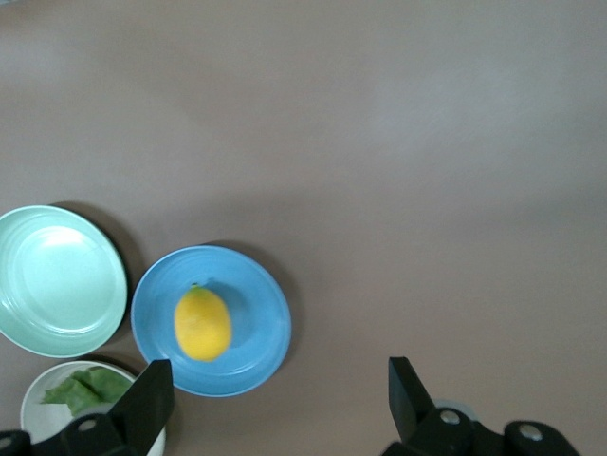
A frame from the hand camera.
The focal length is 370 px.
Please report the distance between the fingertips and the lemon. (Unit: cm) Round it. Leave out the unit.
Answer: 27
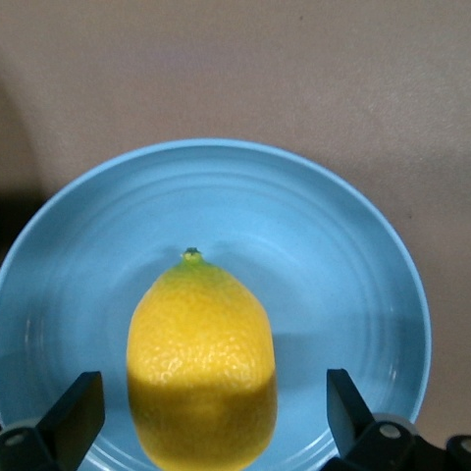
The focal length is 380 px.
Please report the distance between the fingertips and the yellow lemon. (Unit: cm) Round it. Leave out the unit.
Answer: 4
